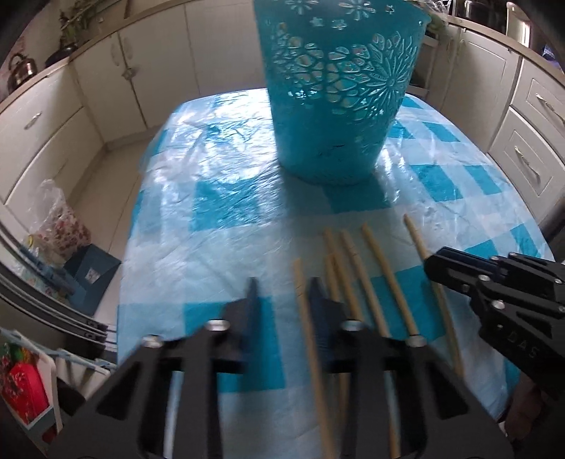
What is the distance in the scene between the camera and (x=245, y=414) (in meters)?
0.084

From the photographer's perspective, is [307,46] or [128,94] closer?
[307,46]

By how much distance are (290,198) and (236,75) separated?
104.8 centimetres

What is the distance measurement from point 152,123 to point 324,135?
129.1cm

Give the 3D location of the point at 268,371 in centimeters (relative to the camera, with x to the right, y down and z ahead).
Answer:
(-0.7, 7.7, 10.0)

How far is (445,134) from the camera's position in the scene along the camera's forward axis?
0.263 m

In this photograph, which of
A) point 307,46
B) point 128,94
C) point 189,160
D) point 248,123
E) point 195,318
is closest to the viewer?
point 307,46

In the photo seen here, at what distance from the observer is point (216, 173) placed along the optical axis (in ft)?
0.616

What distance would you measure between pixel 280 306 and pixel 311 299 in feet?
0.084

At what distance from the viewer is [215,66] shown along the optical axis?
0.814 meters

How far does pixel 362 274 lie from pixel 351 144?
0.091 m

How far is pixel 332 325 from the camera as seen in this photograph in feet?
0.264

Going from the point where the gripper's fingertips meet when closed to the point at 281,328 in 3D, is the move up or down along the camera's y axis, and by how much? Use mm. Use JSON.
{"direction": "down", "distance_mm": 22}

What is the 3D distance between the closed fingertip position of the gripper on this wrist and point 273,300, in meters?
0.011

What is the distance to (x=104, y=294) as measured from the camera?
0.543 m

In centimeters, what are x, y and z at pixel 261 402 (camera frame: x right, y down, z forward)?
(-1.1, 9.3, 8.9)

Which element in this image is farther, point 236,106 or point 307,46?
point 236,106

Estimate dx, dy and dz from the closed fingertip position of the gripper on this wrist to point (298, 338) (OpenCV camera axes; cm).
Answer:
(1.0, 2.6, -1.9)

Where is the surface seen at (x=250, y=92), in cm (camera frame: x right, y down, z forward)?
(-5.3, -23.3, 31.4)

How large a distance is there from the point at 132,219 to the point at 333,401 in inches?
7.84

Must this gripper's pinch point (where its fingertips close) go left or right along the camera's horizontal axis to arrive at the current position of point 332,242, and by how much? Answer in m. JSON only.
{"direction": "right", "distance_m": 0.035}

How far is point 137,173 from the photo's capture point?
89.7 cm

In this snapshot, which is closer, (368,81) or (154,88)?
(368,81)

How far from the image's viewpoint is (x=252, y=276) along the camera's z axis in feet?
0.434

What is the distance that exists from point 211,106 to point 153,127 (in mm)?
1073

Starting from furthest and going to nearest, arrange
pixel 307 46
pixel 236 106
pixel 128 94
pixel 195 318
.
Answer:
pixel 128 94
pixel 236 106
pixel 195 318
pixel 307 46

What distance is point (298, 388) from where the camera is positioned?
0.094 m
